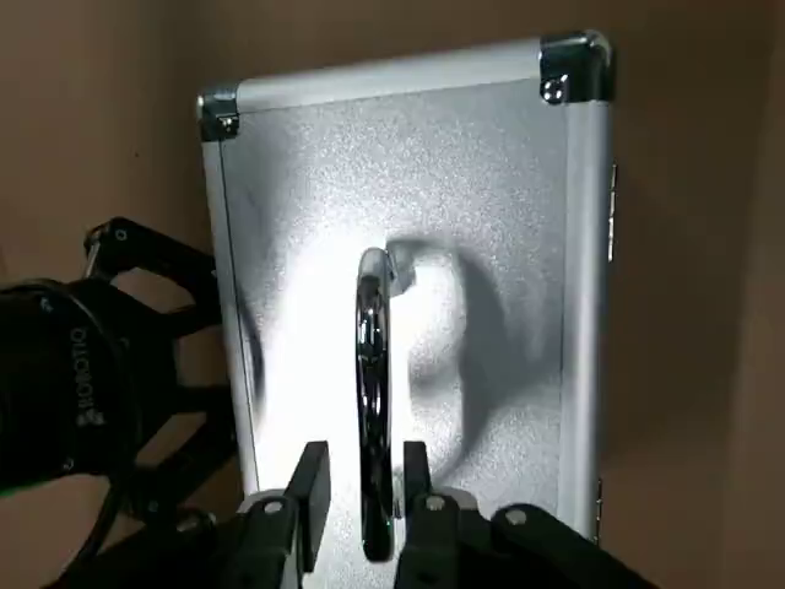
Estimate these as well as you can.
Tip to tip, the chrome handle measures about 9.6 centimeters.
